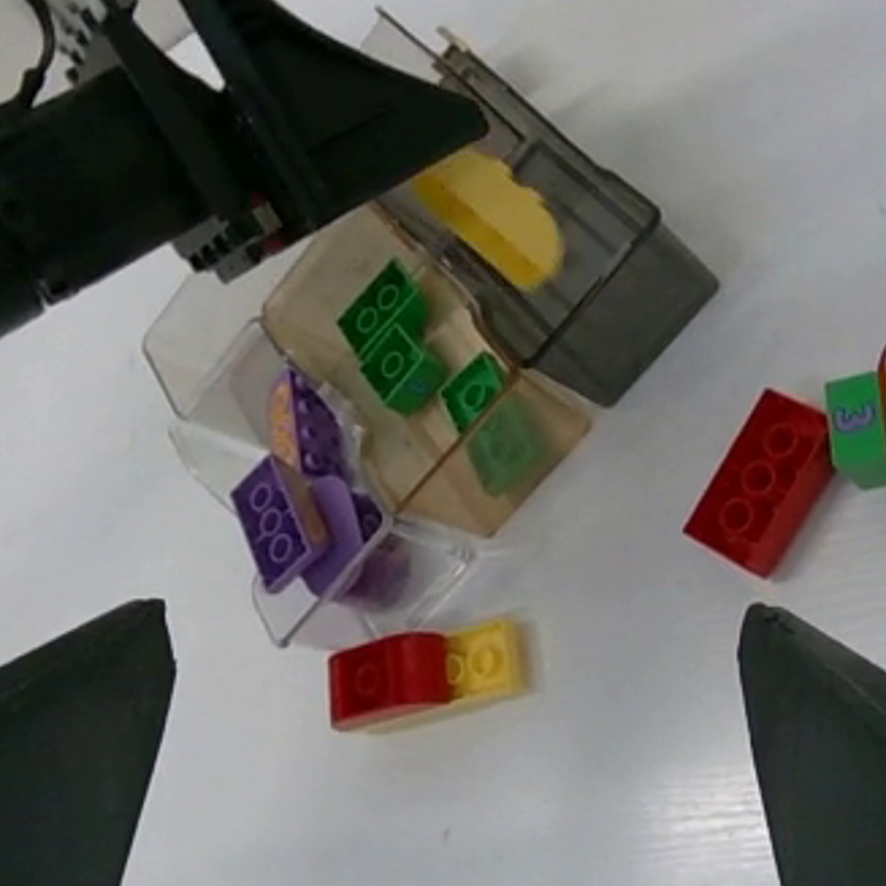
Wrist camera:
[request] With x increasing to the right across the image, is the x-coordinate of the green brick seen at (852,399) less than that of the yellow brick seen at (483,657)?
[reply] No.
[request] If the purple lego seen at (285,529) and the yellow brick seen at (483,657) swapped places, on which side of the yellow brick seen at (483,657) would the purple lego seen at (285,529) then be in the image, left or right?
[reply] Right.
[request] If the image is revealed gradually from the bottom up, which of the yellow brick seen at (483,657) or the green brick seen at (852,399) appears last?
[reply] The green brick.
[request] If a spotlight crossed the photo starting at the right edge, would it light the purple lego seen at (285,529) before or after lighting the centre?
[reply] After.
